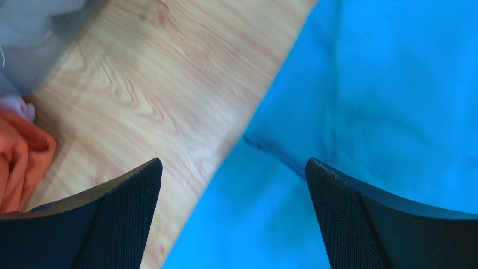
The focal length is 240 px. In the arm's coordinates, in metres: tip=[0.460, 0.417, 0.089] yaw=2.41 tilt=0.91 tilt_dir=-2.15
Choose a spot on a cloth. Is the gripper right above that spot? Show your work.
Cloth: pixel (27, 143)
Where the gripper would land: (248, 154)
Gap right in the image ≈ -0.211 m
Gap up in the image ≈ 0.011 m
Image right, in the arm's axes = (cos(yaw), sin(yaw)) = (cos(2.41), sin(2.41)) = (-0.744, 0.668)
Image up, in the arm's axes = (-sin(yaw), cos(yaw)) = (-0.668, -0.744)
Move = gap right × image right + gap up × image up = -0.211 × (-0.744, 0.668) + 0.011 × (-0.668, -0.744) = (0.150, -0.149) m
Target = tip + move = (0.460, 0.417) + (0.150, -0.149) = (0.610, 0.268) m
Length of the move = √(0.150² + (-0.149)²) = 0.211 m
Lined up (within 0.02 m)? 0.211 ≥ 0.02, so no
